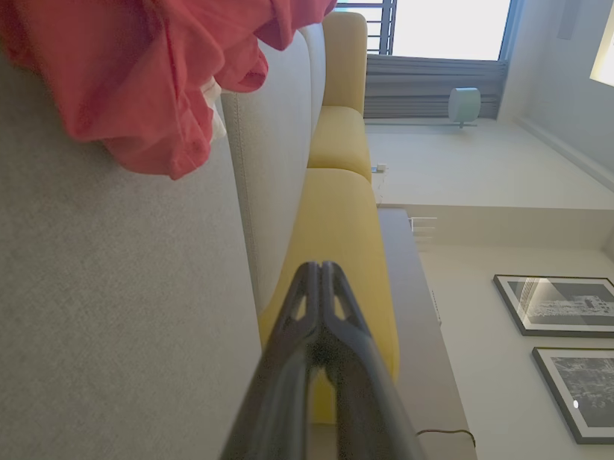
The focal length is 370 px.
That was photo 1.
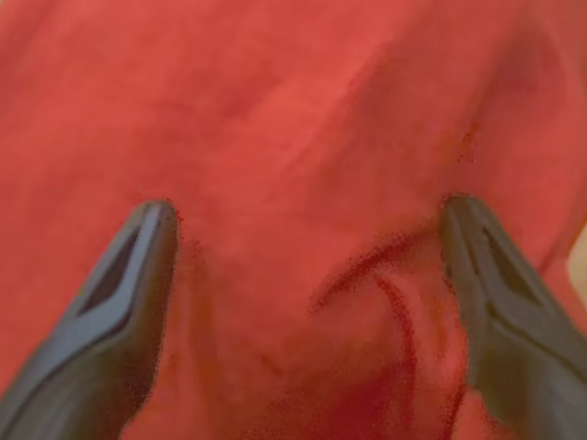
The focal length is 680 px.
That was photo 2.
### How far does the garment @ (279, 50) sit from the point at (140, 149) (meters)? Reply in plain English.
From the point at (140, 149) to the garment @ (279, 50) it is 0.03 m.

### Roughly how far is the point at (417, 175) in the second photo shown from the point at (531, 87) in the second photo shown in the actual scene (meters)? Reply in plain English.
Taking depth into account, the point at (417, 175) in the second photo shown and the point at (531, 87) in the second photo shown are 0.03 m apart.

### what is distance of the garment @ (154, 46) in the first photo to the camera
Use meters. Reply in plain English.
The estimated depth of the garment @ (154, 46) in the first photo from the camera is 0.13 m.

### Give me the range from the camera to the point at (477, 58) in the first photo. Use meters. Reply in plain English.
The distance between the lens and the point at (477, 58) in the first photo is 3.12 m.

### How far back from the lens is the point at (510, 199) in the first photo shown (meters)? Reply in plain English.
From the lens, the point at (510, 199) in the first photo shown is about 1.99 m away.

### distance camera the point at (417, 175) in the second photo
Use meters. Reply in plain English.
From the lens, the point at (417, 175) in the second photo is about 0.11 m away.

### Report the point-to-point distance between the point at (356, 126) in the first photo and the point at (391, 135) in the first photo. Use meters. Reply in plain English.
The straight-line distance between the point at (356, 126) in the first photo and the point at (391, 135) in the first photo is 0.80 m.

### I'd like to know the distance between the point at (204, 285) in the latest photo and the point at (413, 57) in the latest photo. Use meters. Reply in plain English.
As the crow flies, the point at (204, 285) in the latest photo to the point at (413, 57) in the latest photo is 0.05 m.

